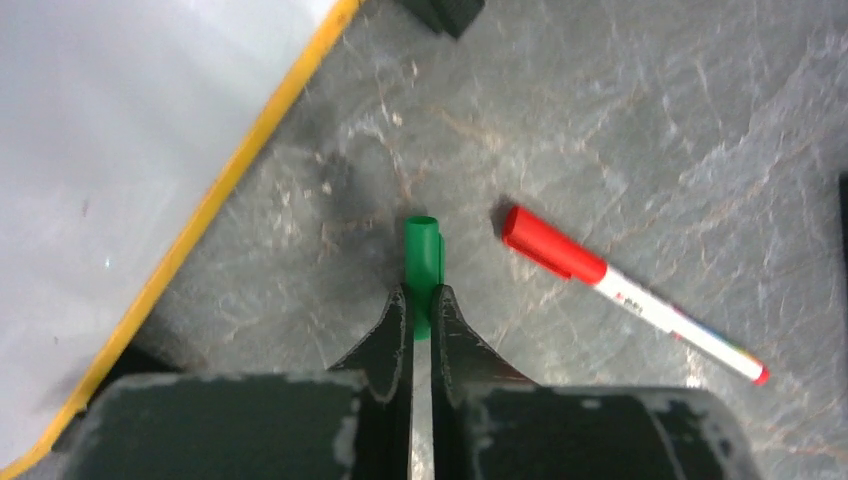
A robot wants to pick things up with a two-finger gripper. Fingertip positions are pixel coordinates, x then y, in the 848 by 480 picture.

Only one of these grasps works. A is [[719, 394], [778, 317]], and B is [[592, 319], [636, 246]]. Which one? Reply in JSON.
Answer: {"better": "B", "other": "off_balance"}

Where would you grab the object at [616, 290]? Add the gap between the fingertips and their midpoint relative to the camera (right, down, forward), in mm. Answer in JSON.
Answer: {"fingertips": [[618, 334], [670, 269]], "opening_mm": 32, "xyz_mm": [84, 24, 169]}

